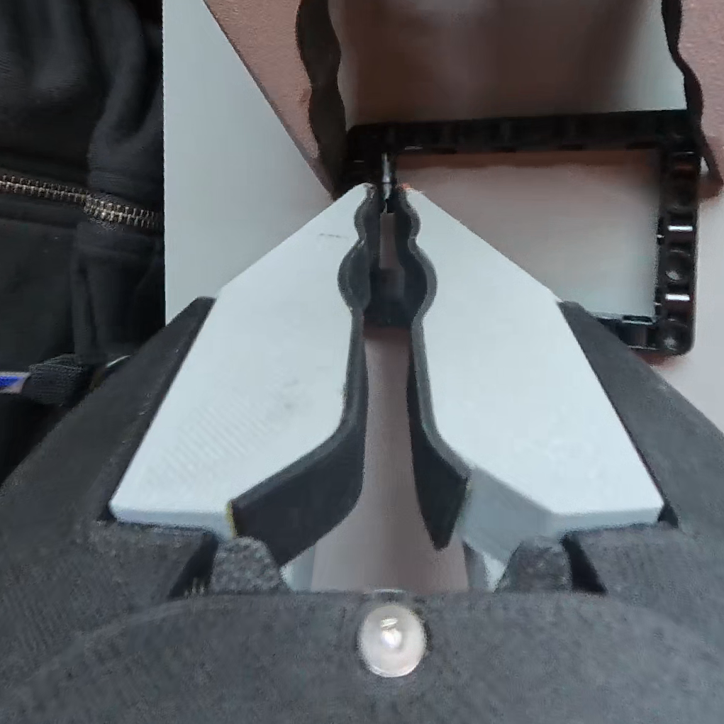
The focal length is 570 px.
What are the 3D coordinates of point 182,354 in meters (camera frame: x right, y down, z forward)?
(-0.026, -0.003, 0.087)

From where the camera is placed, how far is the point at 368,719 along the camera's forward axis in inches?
2.04

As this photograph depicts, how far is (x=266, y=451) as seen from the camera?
0.075 m

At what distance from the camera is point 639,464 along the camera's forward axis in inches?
2.83

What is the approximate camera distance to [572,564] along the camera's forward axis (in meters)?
0.065

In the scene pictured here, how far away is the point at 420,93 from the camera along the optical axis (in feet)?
0.481

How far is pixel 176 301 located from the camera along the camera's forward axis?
195 mm

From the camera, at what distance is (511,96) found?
0.137 metres

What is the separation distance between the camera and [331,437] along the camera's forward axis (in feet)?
0.248

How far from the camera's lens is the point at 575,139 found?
0.420 feet
